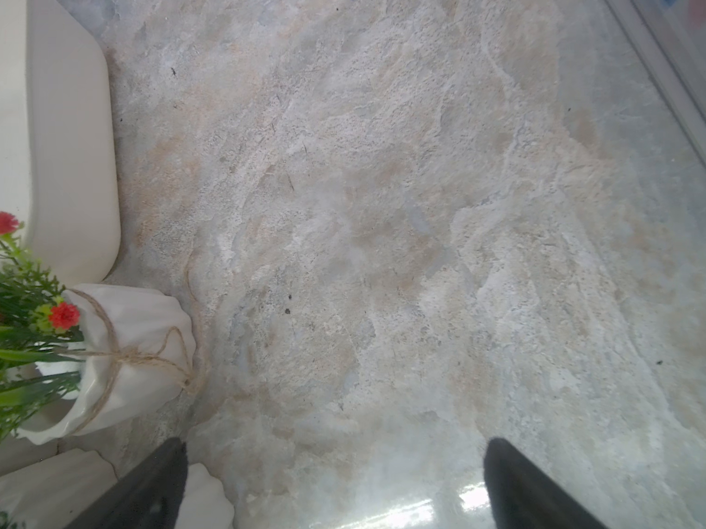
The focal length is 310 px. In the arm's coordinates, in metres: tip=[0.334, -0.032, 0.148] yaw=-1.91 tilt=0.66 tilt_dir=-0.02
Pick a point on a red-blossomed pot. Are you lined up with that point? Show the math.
Red-blossomed pot: pixel (144, 313)
Spot straight below the gripper: (387, 382)
Gap right in the image ≈ -0.172 m
Gap up in the image ≈ 0.045 m
Image right, in the arm's axes = (cos(yaw), sin(yaw)) = (cos(-1.91), sin(-1.91)) = (-0.333, -0.943)
Image up, in the arm's axes = (-sin(yaw), cos(yaw)) = (0.943, -0.333)
Move = gap right × image right + gap up × image up = -0.172 × (-0.333, -0.943) + 0.045 × (0.943, -0.333) = (0.100, 0.147) m
Goal = tip + move = (0.334, -0.032) + (0.100, 0.147) = (0.434, 0.115) m
Distance to move = √(0.100² + 0.147²) = 0.178 m
Lined up (within 0.02 m)? 0.178 ≥ 0.02, so no
